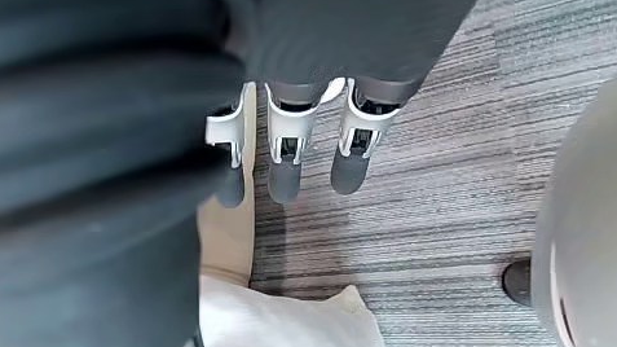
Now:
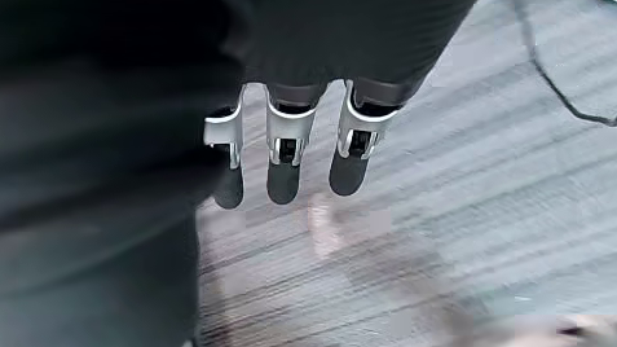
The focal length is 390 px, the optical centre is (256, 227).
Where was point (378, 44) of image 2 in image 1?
on the gripper
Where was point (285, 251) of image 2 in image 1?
hidden
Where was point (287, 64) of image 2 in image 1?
on the gripper
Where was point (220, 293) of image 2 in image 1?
hidden
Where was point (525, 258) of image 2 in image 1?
[571, 68]
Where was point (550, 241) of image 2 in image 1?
[600, 53]
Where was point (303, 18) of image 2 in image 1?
on the gripper
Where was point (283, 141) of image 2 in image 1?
on the gripper
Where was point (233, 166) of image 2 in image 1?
on the gripper
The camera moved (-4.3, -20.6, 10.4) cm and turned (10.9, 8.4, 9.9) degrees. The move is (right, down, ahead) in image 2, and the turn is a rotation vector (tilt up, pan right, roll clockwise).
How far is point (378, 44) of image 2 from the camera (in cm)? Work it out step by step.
Same point in image 1: it moves with the camera, so can't triangulate
Depth ≈ 7.9 cm
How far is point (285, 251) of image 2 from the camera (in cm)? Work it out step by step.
Same point in image 1: hidden, so can't triangulate
Depth ≈ 62.1 cm
